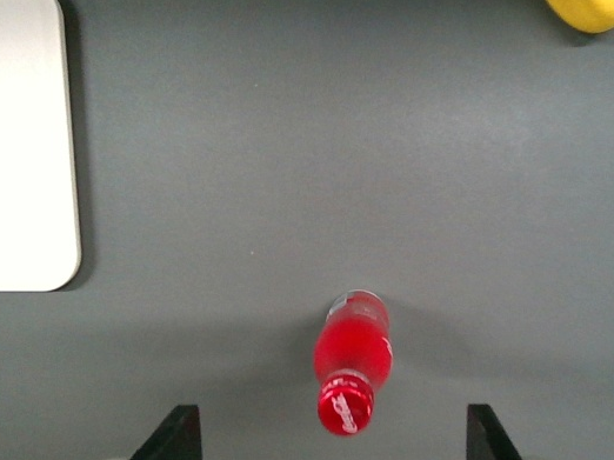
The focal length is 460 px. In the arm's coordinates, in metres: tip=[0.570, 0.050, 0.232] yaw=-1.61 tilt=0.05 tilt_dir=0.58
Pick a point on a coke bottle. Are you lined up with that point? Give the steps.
Coke bottle: pixel (352, 364)
Spot straight below the gripper: (350, 316)
Error right in the picture ~ 0.004 m
Error up in the picture ~ -0.015 m
Picture right, in the arm's axes = (cos(yaw), sin(yaw)) = (cos(-1.61), sin(-1.61)) = (-0.039, -0.999)
Picture up, in the arm's axes = (-sin(yaw), cos(yaw)) = (0.999, -0.039)
Move = error right * picture right + error up * picture up = 0.004 * (-0.039, -0.999) + (-0.015) * (0.999, -0.039) = (-0.015, -0.003) m
New position = tip + move = (0.570, 0.050) + (-0.015, -0.003) = (0.555, 0.047) m
Length of the move = sqrt((-0.015)**2 + (-0.003)**2) = 0.015 m
Lined up (within 0.02 m)? 0.015 < 0.02, so yes
